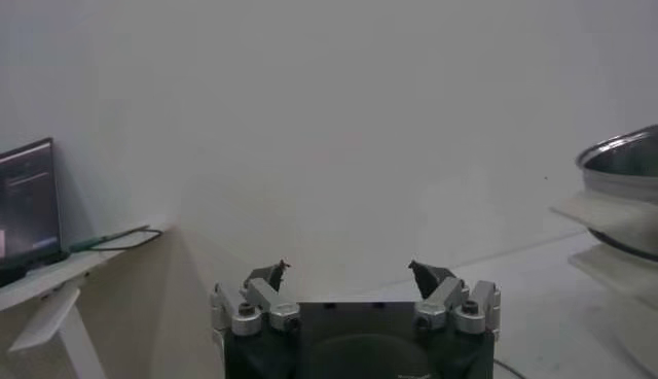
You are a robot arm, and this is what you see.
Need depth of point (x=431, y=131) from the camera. 0.656 metres.
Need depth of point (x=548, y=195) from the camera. 0.682 metres.
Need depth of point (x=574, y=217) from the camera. 0.307 metres.
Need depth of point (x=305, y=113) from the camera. 0.650 metres.
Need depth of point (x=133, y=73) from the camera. 0.639 metres.
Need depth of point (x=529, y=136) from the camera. 0.659 metres.
